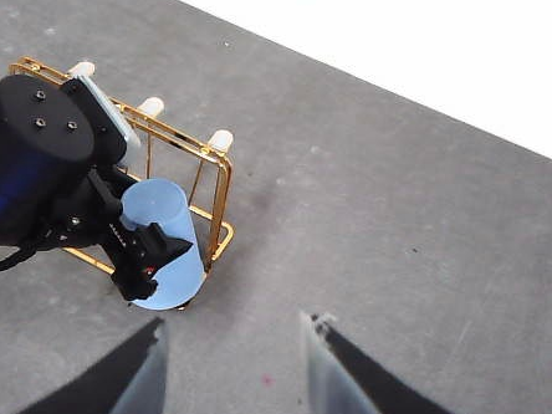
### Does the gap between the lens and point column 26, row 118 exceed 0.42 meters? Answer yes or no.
no

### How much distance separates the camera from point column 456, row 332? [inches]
24.6 inches

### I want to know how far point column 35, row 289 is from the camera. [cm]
54.2 centimeters

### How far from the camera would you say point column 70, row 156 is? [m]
0.310 meters

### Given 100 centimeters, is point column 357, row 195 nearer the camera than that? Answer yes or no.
yes

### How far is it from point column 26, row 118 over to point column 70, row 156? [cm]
3.0 centimeters

